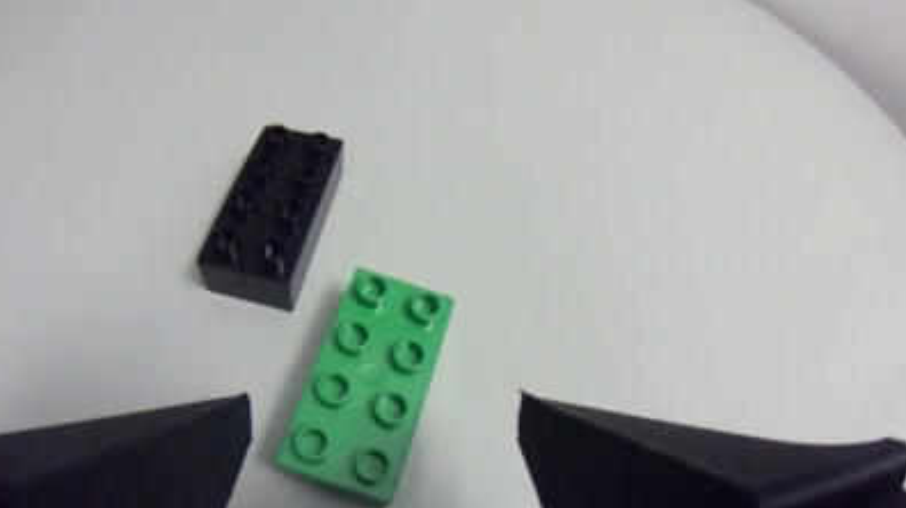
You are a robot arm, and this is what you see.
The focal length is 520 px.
the flat green brick distance to camera (centimeters): 13.7
the flat green brick grasp width (centimeters): 3.1
